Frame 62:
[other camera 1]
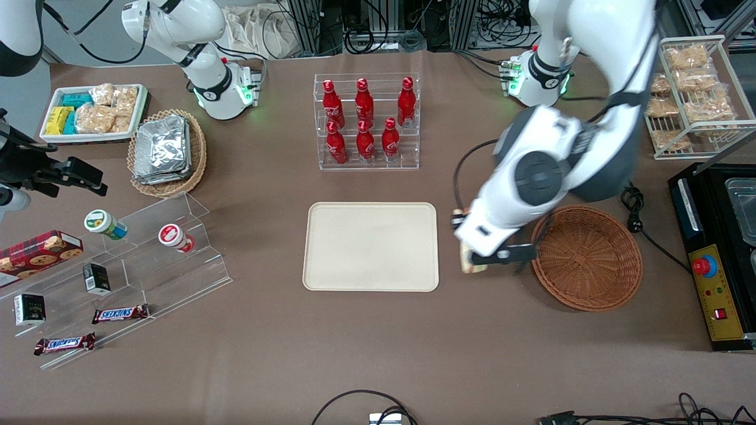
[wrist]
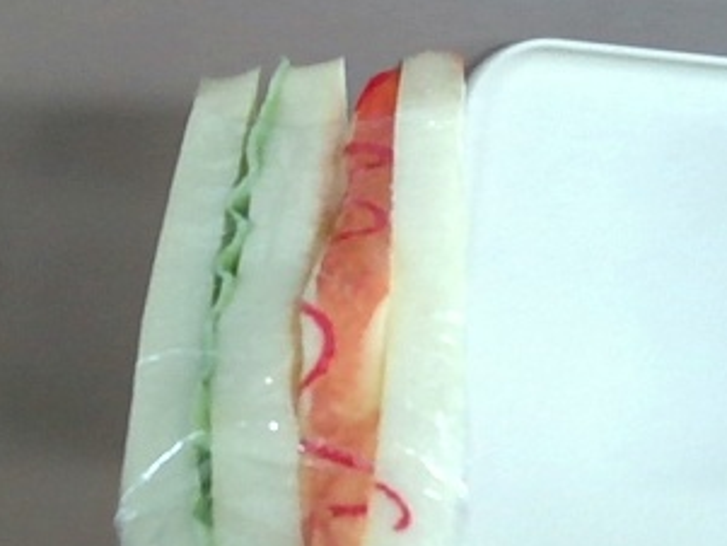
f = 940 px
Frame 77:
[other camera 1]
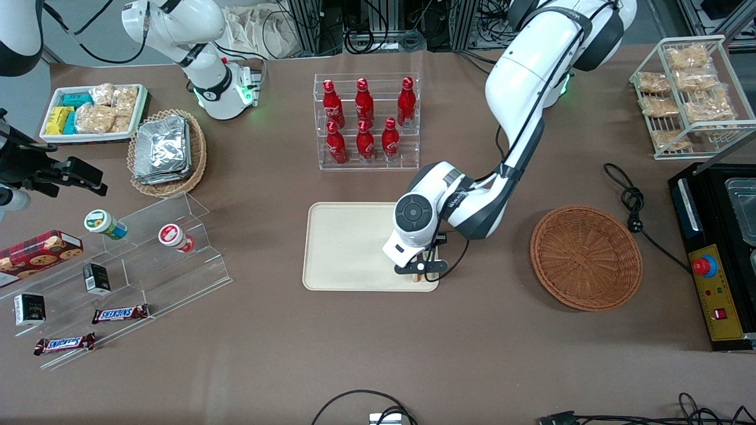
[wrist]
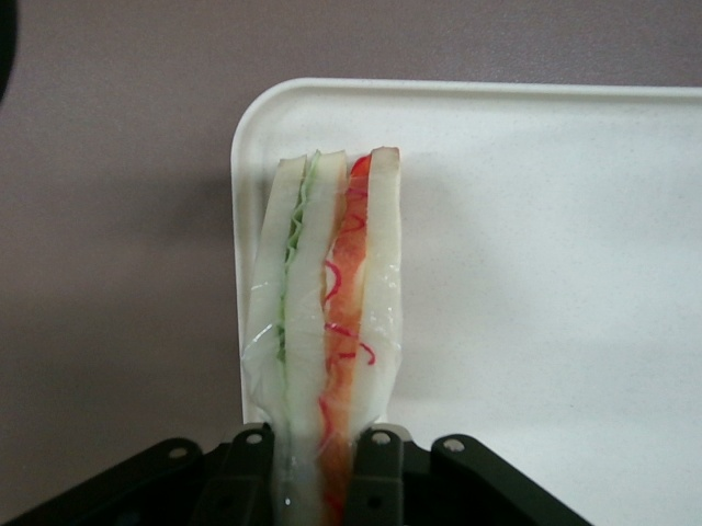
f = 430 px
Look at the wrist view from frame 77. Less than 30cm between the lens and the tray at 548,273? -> yes
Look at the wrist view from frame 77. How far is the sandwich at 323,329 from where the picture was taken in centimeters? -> 12.9cm
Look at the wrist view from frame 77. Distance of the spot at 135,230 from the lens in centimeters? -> 20.7cm
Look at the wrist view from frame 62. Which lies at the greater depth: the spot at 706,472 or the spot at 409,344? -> the spot at 706,472
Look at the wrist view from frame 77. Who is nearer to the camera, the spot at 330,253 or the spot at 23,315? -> the spot at 330,253
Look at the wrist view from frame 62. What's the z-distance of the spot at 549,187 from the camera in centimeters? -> 38.8cm
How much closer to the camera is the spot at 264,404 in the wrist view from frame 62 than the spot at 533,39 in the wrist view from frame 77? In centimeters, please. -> 3.4cm
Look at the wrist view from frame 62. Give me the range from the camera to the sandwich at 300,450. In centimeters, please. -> 12.7cm
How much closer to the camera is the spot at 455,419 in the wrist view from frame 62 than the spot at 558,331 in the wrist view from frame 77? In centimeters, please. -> 6.4cm
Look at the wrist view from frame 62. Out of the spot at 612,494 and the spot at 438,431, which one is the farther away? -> the spot at 612,494
